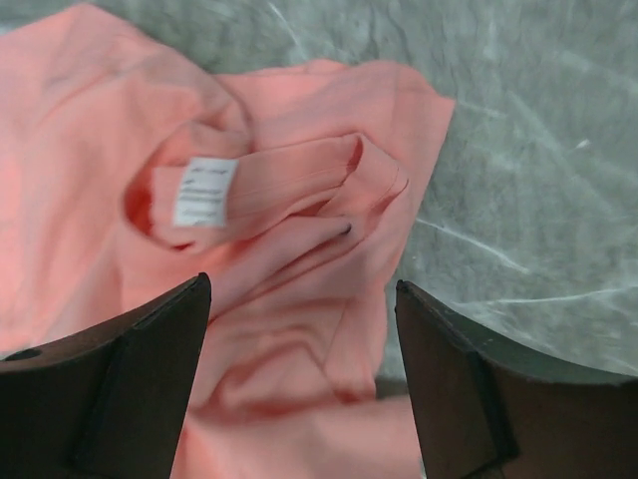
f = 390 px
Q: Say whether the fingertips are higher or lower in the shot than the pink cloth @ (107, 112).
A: Lower.
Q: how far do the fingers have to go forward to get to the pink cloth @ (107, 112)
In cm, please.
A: 10.1 cm.
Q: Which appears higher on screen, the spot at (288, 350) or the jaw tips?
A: The jaw tips.
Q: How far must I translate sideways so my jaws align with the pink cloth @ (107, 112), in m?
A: Left by 0.107 m.
